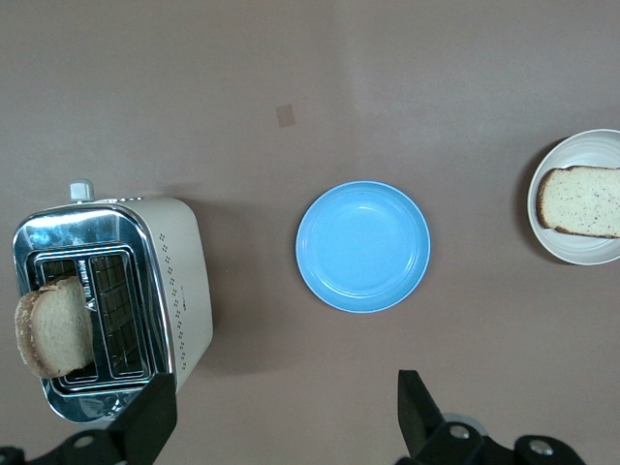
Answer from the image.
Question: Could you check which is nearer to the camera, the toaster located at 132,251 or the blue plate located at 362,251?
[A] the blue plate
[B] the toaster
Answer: B

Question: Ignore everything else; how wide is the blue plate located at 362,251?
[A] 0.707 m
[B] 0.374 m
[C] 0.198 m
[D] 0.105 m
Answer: C

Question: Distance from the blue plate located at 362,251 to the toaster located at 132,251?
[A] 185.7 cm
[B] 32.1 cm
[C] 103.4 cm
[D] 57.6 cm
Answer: B

